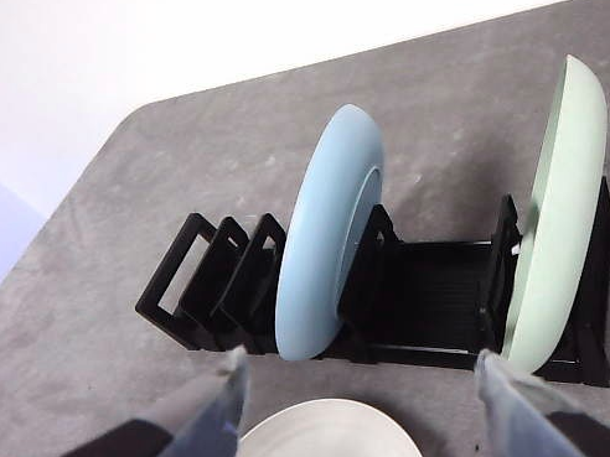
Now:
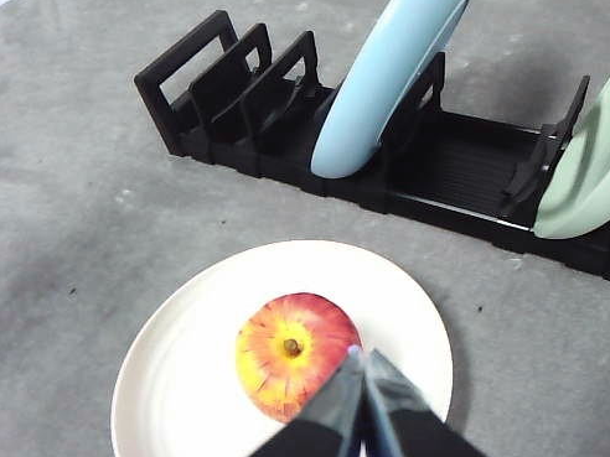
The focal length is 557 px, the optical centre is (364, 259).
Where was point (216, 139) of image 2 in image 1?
[218, 331]
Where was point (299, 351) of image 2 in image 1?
out of view
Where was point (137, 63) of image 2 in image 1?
[148, 264]
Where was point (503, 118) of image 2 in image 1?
[462, 227]
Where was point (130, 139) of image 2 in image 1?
[155, 343]
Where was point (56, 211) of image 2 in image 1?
hidden
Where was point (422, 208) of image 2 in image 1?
[402, 354]
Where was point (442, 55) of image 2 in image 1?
[377, 206]
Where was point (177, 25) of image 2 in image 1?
[174, 213]
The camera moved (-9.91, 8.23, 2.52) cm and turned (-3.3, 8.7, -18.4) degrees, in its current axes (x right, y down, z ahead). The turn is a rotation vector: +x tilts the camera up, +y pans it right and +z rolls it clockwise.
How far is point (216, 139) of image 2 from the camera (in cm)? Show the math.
Same point in image 1: (218, 331)
Lens distortion: small
Without the rotation = (218, 331) rotated by (3.3, -8.7, 18.4) degrees = (114, 236)
Disparity in x = 114 − 216 = -102 px
Pixels from centre = 114 − 364 = -250 px
Depth = (focal length × move right − pixels from centre × move ahead) / disparity = (557 × (-9.91) − (-250) × 2.52) / (-102) = (-5519.87 − (-630)) / (-102) = -4889.87 / (-102) = 47.9 cm
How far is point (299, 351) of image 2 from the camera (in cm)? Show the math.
Same point in image 1: out of view, so can't triangulate
Estimated depth ≈ 29.7 cm
